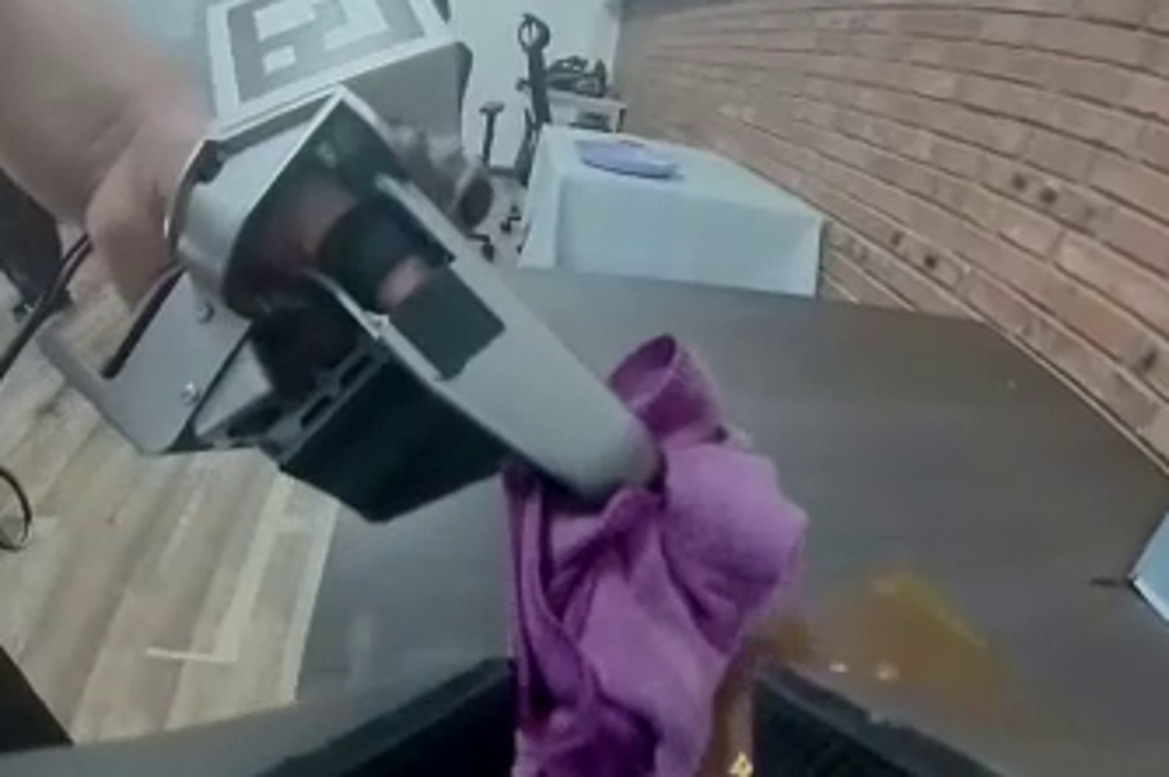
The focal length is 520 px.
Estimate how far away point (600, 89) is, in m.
2.982
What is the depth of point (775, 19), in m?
1.297
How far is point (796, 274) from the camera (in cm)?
114.9
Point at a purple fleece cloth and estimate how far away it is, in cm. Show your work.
Location: (638, 596)
Endpoints: (511, 525), (742, 635)
Size in pixels = √((742 − 511)² + (635 − 525)²) = 256 px
Physical size ≈ 6.5 cm
Distance from the camera = focal length × physical size ÷ size in pixels = 520 × 6.5 ÷ 256 = 13.2 cm
